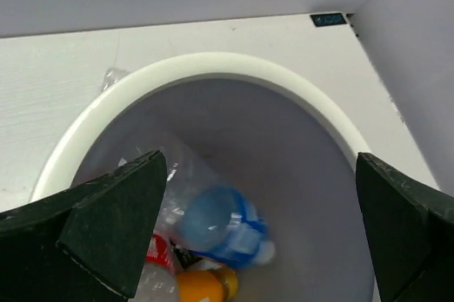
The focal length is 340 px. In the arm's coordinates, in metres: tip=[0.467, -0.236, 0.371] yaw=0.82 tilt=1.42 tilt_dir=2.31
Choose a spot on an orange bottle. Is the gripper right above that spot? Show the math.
Orange bottle: pixel (202, 292)
Spot straight below the gripper: (133, 258)
Gap right in the image ≈ 0.047 m
Gap up in the image ≈ -0.041 m
Image right, in the arm's axes = (cos(yaw), sin(yaw)) = (cos(0.82), sin(0.82)) = (0.682, 0.731)
Image up, in the arm's axes = (-sin(yaw), cos(yaw)) = (-0.731, 0.682)
Move = gap right · image right + gap up · image up = 0.047 · (0.682, 0.731) + (-0.041) · (-0.731, 0.682) = (0.062, 0.006) m
Goal = tip + move = (0.467, -0.236) + (0.062, 0.006) = (0.529, -0.230) m
Distance to move = √(0.062² + 0.006²) = 0.062 m
Lined up (within 0.02 m)? 0.062 ≥ 0.02, so no
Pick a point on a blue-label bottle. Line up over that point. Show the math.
Blue-label bottle: pixel (223, 226)
Spot straight below the gripper: (133, 258)
Gap right in the image ≈ 0.059 m
Gap up in the image ≈ 0.016 m
Image right, in the arm's axes = (cos(yaw), sin(yaw)) = (cos(0.82), sin(0.82)) = (0.682, 0.731)
Image up, in the arm's axes = (-sin(yaw), cos(yaw)) = (-0.731, 0.682)
Move = gap right · image right + gap up · image up = 0.059 · (0.682, 0.731) + 0.016 · (-0.731, 0.682) = (0.029, 0.054) m
Goal = tip + move = (0.467, -0.236) + (0.029, 0.054) = (0.496, -0.182) m
Distance to move = √(0.029² + 0.054²) = 0.061 m
Lined up before moving (within 0.02 m)? 0.061 ≥ 0.02, so no
